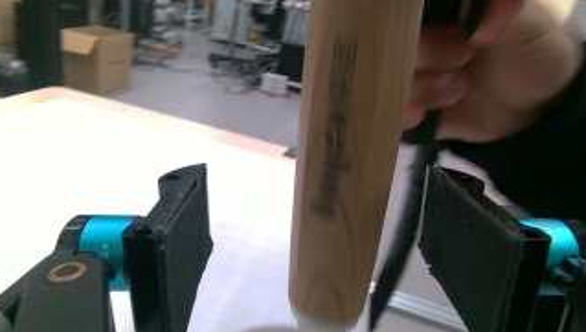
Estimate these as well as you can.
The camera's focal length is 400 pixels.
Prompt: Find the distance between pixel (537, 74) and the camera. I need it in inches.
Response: ~7.6 in

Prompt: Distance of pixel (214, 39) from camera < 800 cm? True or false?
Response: true

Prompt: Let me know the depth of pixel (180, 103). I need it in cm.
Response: ~275.7 cm

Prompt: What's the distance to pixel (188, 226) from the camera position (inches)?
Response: ~3.6 in

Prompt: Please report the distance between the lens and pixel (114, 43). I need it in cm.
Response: ~255.3 cm

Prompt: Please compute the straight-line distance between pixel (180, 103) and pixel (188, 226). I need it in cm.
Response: ~280.8 cm

